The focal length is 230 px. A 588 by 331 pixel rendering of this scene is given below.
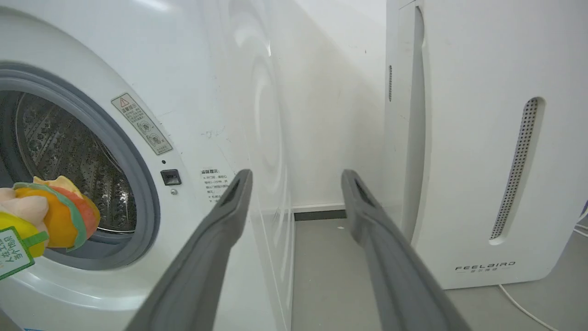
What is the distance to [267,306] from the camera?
37.3 cm

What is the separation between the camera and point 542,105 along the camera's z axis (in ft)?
1.213

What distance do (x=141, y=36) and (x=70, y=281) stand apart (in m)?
0.491

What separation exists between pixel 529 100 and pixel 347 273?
23.46 inches

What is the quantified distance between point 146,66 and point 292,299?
2.104ft

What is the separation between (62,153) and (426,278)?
28.01 inches

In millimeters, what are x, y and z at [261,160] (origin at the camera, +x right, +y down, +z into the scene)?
(-56, -6, 405)

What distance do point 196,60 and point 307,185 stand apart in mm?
685

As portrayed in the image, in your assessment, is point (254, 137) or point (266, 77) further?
point (266, 77)

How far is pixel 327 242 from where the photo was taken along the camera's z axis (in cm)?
80.8

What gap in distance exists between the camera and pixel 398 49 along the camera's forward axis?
1.487 ft

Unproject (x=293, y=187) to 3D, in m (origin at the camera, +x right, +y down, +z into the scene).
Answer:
(0.001, 0.092, 0.873)

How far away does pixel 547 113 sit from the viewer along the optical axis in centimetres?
37.2

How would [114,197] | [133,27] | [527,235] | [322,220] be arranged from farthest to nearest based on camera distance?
[322,220] → [114,197] → [527,235] → [133,27]

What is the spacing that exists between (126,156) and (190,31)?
18.3 cm

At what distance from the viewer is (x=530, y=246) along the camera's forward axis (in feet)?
1.649

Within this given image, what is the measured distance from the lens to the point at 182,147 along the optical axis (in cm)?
26.1

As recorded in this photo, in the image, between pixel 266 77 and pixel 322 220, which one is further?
pixel 322 220

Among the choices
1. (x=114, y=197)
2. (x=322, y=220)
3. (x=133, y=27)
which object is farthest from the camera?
(x=322, y=220)

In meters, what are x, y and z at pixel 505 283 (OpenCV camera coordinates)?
(0.559, 0.317, 0.569)

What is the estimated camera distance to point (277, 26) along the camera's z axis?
0.658 m

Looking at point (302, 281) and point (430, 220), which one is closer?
point (430, 220)

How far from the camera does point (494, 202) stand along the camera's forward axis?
0.448 meters
